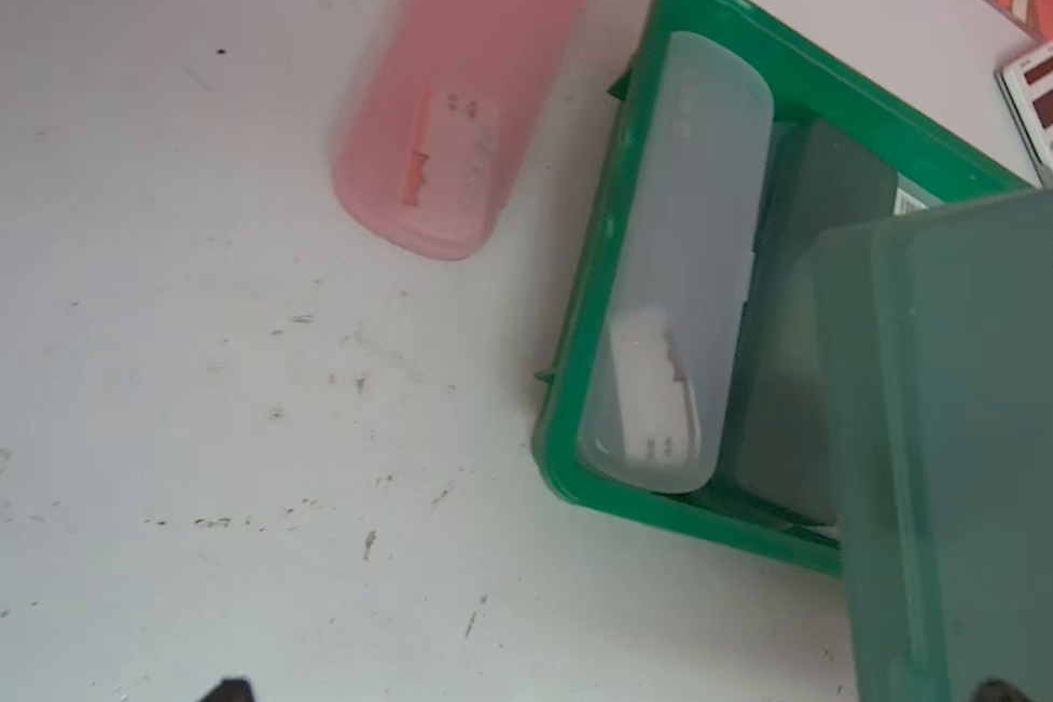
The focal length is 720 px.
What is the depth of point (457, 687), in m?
0.310
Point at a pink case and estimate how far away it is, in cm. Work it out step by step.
Position in the image: (467, 57)
Edge pixels: (397, 7), (554, 85)
Size in pixels = sqrt((554 - 397)**2 + (85 - 7)**2) = 175 px
True size ~ 8.0 cm
Depth = focal length * true size / size in pixels = 720 * 8.0 / 175 = 32.9 cm
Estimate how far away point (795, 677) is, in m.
0.385
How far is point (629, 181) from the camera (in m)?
0.319
